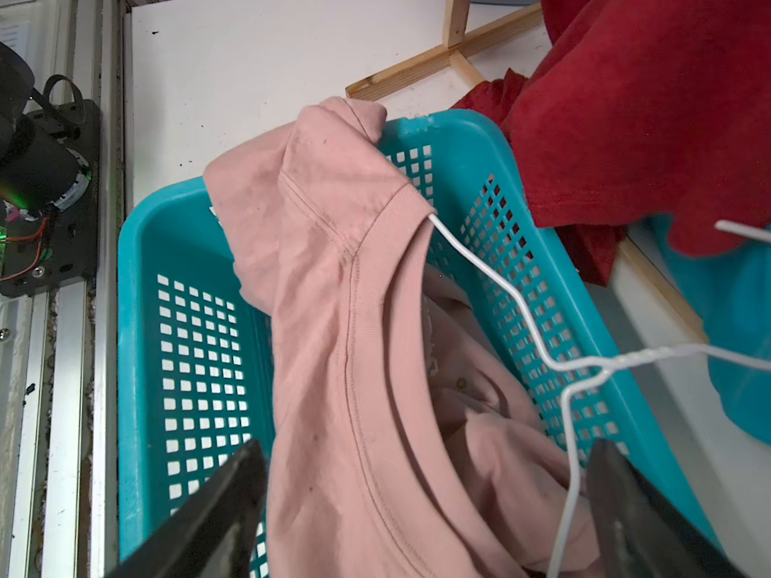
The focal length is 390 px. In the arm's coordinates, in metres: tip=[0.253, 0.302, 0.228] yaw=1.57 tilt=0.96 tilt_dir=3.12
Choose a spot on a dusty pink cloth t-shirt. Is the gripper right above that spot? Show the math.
Dusty pink cloth t-shirt: pixel (419, 482)
Spot straight below the gripper: (415, 465)
Error right in the picture ≈ 0.002 m
Error up in the picture ≈ -0.007 m
Picture right, in the arm's axes = (cos(yaw), sin(yaw)) = (cos(1.57), sin(1.57)) = (0.001, 1.000)
Picture up, in the arm's axes = (-sin(yaw), cos(yaw)) = (-1.000, 0.001)
Move = error right × picture right + error up × picture up = 0.002 × (0.001, 1.000) + (-0.007) × (-1.000, 0.001) = (0.007, 0.002) m
New position = tip + move = (0.253, 0.302) + (0.007, 0.002) = (0.260, 0.304) m
Length of the move = √(0.007² + 0.002²) = 0.007 m
Lined up (within 0.02 m)? 0.007 < 0.02, so yes
